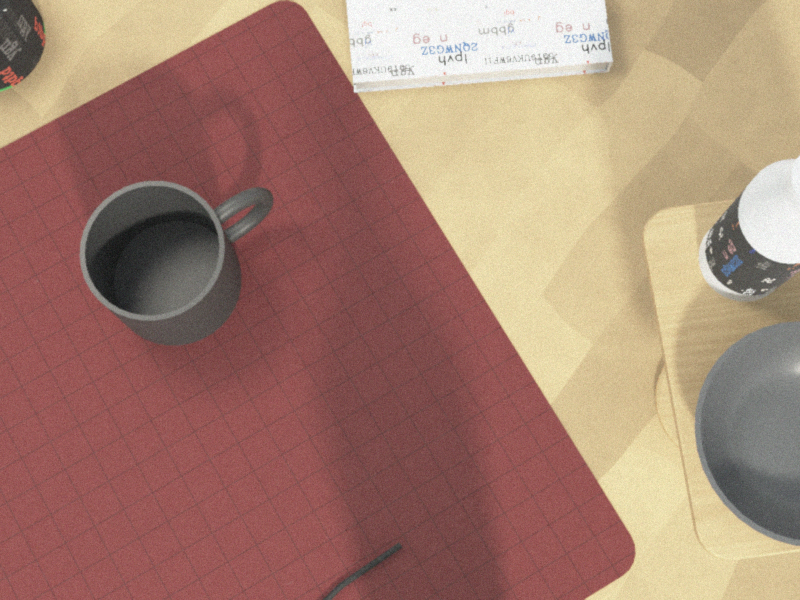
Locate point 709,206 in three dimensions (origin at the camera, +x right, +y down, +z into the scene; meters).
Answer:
(0.168, -0.051, 0.663)

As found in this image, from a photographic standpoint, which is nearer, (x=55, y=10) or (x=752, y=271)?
(x=752, y=271)

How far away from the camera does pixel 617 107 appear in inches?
31.75

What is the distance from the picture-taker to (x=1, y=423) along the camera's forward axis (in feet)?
2.494

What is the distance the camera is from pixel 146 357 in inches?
30.28

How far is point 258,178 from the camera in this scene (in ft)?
2.610

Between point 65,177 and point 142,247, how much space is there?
0.072 m

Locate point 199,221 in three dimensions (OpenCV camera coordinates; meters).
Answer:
(-0.127, -0.050, 0.774)

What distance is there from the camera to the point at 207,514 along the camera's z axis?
74.7 cm

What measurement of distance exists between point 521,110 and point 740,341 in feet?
0.841

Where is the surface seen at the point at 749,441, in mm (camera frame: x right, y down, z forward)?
(180, 73, 630)

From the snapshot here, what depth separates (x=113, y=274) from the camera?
0.775 m

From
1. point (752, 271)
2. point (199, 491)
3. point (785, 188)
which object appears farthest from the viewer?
point (199, 491)

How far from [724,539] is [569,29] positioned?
1.153 ft

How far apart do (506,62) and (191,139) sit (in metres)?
0.212

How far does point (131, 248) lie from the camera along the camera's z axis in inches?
30.75

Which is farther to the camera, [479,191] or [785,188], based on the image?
[479,191]

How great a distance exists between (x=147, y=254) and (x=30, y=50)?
15.4 cm

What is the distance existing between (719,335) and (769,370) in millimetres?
31

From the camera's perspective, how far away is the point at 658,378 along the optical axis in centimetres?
76.3

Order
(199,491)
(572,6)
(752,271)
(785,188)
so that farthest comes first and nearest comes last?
(572,6), (199,491), (752,271), (785,188)

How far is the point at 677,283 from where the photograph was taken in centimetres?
65.3

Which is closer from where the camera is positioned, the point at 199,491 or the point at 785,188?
the point at 785,188
